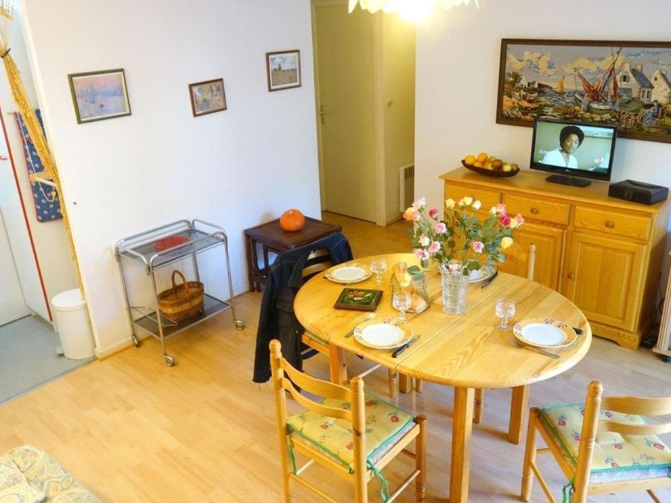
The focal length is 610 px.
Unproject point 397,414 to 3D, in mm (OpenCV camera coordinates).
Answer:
(248, 656, 2439)

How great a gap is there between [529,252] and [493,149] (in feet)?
5.23

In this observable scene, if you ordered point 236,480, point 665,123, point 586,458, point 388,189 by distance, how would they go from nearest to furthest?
point 586,458 → point 236,480 → point 665,123 → point 388,189

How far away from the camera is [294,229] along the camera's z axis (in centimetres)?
433

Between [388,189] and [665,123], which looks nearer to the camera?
[665,123]

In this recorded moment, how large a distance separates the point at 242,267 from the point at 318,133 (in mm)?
1919

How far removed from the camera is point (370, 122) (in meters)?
5.44

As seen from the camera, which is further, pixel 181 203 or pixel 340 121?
pixel 340 121

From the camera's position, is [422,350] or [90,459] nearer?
[422,350]

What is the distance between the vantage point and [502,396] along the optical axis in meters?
3.31

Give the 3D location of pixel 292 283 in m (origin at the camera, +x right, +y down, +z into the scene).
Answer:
(-0.21, 0.16, 3.02)

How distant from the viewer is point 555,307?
8.69 ft

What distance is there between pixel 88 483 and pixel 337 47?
4.07m

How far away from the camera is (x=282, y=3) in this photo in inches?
168

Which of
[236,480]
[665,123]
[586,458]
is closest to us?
[586,458]

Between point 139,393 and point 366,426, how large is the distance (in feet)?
5.38

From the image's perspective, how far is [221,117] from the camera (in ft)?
13.5

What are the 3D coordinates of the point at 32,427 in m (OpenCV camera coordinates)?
(-1.60, 0.93, 3.21)

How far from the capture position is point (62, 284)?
4.07 m

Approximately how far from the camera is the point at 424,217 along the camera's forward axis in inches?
104

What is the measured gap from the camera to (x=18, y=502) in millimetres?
2154

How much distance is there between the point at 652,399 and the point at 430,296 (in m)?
1.10

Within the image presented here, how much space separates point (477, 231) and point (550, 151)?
5.60ft
